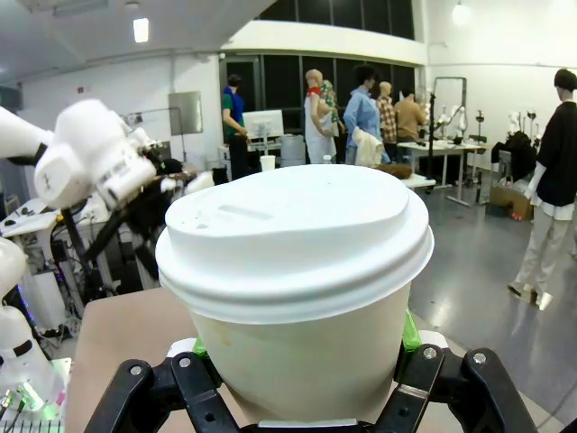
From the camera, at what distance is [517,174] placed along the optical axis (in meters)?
3.685

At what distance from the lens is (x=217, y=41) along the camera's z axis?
5131mm

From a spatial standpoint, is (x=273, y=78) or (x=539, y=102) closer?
(x=539, y=102)

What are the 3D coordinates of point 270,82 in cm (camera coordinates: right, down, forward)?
(-36.3, -284.2, 616.5)

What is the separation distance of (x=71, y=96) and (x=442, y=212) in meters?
6.688

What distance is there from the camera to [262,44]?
19.139ft

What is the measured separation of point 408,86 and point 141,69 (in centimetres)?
586.8

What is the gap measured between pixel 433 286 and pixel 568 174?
138.6 cm

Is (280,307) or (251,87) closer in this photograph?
(280,307)

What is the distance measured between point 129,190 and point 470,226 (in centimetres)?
402.7

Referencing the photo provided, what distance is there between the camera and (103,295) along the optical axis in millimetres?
1919

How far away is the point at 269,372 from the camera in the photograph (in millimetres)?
84

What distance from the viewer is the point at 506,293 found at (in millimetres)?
2215

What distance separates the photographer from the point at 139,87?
5.473 metres

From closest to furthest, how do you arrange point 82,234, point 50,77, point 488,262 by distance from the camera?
point 82,234 → point 488,262 → point 50,77

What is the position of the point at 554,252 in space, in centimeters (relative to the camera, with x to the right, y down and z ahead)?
(202.6, 20.9, 191.4)

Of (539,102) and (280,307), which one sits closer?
(280,307)

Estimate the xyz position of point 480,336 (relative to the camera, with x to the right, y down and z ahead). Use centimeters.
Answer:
(126.9, 73.2, 182.0)

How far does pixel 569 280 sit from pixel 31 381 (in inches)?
143.63

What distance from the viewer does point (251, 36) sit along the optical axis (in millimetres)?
5728

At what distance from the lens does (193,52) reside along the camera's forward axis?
567.0 centimetres

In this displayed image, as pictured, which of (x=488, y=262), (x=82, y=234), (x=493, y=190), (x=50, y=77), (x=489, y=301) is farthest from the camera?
(x=50, y=77)

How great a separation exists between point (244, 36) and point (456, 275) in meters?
5.660
